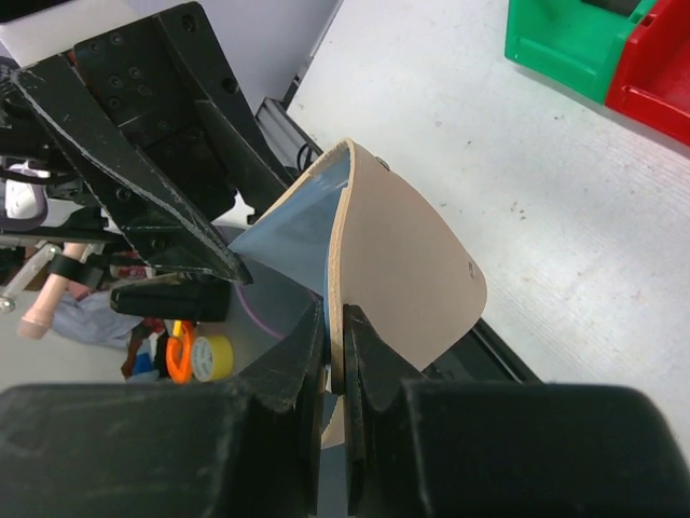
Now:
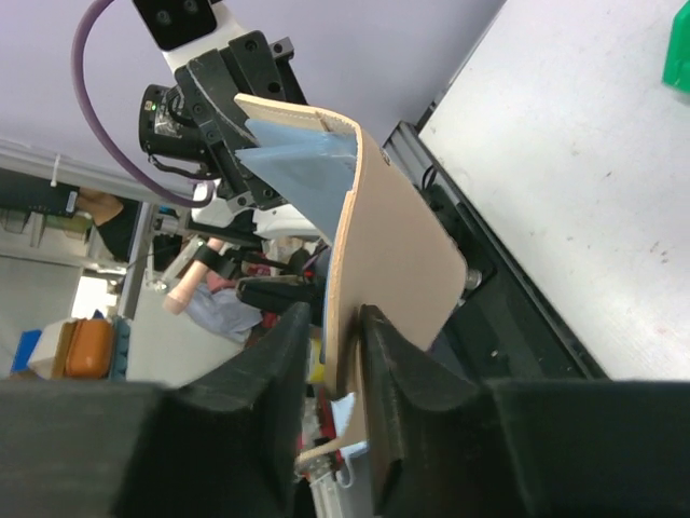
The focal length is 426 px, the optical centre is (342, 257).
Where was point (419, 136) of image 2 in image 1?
[287, 113]
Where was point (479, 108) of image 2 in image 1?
[344, 82]
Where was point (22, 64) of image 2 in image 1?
out of view
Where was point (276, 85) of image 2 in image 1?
moved
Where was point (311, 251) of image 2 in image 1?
hidden
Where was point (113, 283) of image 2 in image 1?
out of view
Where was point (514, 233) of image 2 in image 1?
hidden
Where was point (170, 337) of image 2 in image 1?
[34, 359]
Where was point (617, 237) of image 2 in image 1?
[483, 200]
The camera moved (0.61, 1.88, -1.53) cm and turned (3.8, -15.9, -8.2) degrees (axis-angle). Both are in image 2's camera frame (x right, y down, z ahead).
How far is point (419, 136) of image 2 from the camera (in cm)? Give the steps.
Match in image 1: (287, 113)
Lens distortion: small
Corrected for the turn = (287, 113) rotated by (-3.8, 15.9, 8.2) degrees = (425, 145)
Shift in y = 145 - 136 = 9 px, too small to triangulate
Estimated depth: about 77.0 cm
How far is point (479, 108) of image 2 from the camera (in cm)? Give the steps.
Match in image 1: (344, 82)
Lens distortion: small
Corrected for the turn = (344, 82) rotated by (-3.8, 15.9, 8.2) degrees = (488, 117)
Shift in x = 488 - 479 = 9 px, too small to triangulate
Estimated depth: about 65.6 cm
